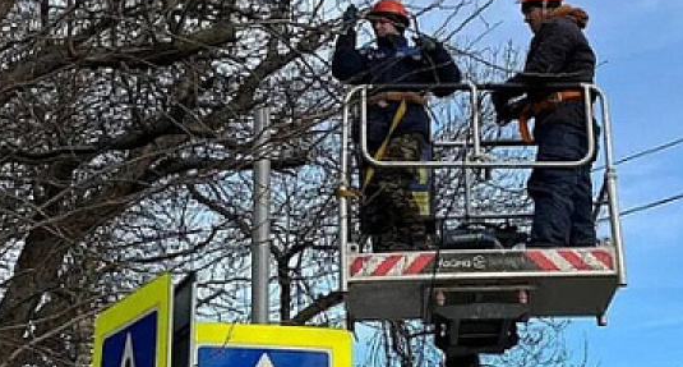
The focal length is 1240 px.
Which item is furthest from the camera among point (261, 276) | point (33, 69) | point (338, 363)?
point (33, 69)

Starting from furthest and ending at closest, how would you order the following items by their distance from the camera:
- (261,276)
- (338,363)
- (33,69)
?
(33,69)
(261,276)
(338,363)

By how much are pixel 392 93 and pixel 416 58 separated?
0.83 ft

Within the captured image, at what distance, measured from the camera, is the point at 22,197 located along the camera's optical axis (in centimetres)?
658

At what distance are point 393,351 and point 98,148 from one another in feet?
15.9

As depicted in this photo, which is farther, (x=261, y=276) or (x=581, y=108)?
(x=581, y=108)

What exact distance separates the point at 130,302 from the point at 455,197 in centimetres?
825

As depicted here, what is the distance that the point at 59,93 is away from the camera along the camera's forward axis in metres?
7.22

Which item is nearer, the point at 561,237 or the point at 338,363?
the point at 338,363

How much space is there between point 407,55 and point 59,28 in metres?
1.96

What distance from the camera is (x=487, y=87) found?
6.82m

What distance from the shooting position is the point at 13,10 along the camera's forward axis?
7.62 metres

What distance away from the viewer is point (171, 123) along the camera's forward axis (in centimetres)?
682

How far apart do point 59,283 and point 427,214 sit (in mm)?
2211

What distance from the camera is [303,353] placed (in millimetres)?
3682

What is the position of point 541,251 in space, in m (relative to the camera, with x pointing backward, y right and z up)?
(-6.58, 1.06, -0.36)

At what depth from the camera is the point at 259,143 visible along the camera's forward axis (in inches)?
223

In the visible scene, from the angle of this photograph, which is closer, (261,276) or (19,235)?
(261,276)

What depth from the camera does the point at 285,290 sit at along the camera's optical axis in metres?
10.5

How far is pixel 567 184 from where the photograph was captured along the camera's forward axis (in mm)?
6777

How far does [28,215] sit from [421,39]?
7.54ft

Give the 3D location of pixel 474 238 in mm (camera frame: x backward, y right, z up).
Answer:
(-6726, 719, -297)

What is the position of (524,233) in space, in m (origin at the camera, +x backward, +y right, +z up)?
(-6.95, 1.02, -0.28)
